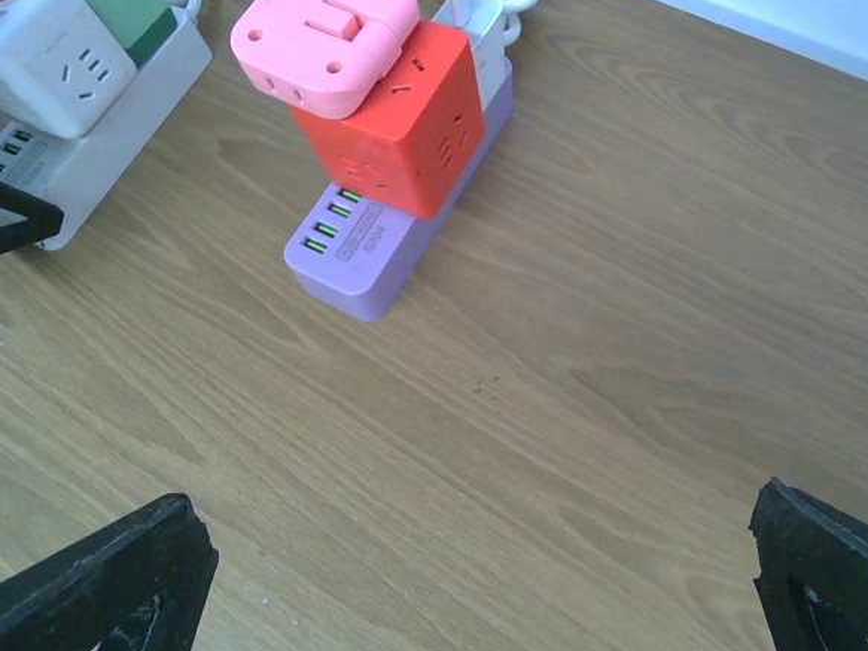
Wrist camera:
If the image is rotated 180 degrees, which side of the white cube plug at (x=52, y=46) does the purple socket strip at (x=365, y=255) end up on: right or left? left
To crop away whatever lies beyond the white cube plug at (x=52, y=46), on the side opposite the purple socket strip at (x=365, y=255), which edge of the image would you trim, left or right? left
